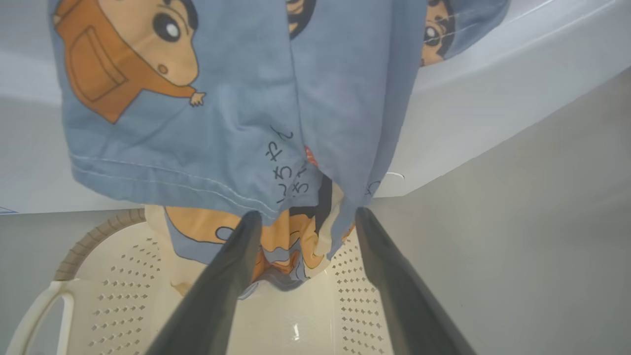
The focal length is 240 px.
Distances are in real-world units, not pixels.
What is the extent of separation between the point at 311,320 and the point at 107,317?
0.746 feet

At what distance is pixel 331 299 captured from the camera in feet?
1.080

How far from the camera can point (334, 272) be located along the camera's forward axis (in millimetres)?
320

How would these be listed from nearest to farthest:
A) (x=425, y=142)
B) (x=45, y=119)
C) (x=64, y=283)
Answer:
1. (x=45, y=119)
2. (x=64, y=283)
3. (x=425, y=142)

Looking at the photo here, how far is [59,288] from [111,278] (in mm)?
50

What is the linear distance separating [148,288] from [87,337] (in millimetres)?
70

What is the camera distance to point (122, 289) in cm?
24.8

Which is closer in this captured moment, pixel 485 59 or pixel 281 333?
pixel 485 59

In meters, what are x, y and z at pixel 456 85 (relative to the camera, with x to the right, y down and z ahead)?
(0.115, -0.085, 0.192)

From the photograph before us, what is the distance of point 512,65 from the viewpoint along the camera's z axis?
0.583 feet

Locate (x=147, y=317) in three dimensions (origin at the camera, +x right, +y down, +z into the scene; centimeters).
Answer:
(-19.1, 14.6, 26.9)

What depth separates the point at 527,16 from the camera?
0.134 m

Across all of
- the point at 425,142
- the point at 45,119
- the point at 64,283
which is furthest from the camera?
the point at 425,142

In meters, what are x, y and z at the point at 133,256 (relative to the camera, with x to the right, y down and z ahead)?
(-0.191, 0.071, 0.250)

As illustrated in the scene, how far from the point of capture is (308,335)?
31.9 cm

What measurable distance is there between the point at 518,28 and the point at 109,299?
1.333ft

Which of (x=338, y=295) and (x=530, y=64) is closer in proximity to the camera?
(x=530, y=64)

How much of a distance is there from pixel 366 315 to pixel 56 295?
0.281 metres

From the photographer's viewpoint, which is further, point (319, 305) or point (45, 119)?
point (319, 305)

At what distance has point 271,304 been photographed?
323 millimetres

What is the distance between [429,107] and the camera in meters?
0.217

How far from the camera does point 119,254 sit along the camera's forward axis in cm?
23.6

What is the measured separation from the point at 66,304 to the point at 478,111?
1.362ft
